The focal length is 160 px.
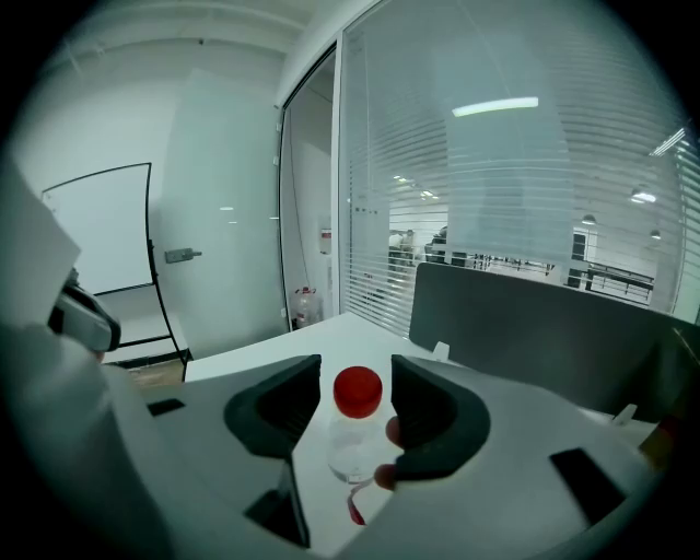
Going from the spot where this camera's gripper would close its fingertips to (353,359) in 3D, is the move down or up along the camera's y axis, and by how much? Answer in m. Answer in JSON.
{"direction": "down", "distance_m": 0.173}

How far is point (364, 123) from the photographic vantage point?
0.511 meters

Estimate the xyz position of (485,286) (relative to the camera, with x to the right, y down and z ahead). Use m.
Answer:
(0.282, 0.025, 0.294)

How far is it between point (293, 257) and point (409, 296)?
1.496m

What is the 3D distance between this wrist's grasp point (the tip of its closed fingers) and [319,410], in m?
0.265

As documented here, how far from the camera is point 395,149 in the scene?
460 mm

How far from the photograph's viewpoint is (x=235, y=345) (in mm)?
1192

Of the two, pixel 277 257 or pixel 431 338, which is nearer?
pixel 431 338

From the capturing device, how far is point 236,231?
1.107 metres

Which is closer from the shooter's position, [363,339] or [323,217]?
[363,339]

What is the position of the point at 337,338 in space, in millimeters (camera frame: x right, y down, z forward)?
(-46, 205, 506)

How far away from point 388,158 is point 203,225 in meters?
1.242

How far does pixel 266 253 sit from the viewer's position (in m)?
1.330

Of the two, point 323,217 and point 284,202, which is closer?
point 284,202

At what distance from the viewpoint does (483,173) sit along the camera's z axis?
305 mm

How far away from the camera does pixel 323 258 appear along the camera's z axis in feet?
5.948

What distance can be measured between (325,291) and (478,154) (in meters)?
1.719

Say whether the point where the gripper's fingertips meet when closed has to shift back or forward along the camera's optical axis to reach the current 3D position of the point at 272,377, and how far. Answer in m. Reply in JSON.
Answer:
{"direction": "back", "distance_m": 0.048}

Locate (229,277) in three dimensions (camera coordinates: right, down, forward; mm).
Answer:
(-954, 23, 1111)

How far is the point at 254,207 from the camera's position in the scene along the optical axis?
118.0cm

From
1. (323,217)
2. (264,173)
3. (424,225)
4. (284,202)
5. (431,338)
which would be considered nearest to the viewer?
(431,338)

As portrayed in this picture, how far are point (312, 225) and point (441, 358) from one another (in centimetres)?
178.1

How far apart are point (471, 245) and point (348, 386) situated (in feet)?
1.443

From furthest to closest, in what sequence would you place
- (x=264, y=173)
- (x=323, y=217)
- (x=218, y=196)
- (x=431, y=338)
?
(x=323, y=217) → (x=264, y=173) → (x=218, y=196) → (x=431, y=338)

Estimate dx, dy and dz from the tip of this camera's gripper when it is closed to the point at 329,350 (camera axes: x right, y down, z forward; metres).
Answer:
(-0.057, 0.166, 0.339)

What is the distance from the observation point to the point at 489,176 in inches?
11.72

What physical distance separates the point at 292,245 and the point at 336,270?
3.784ft
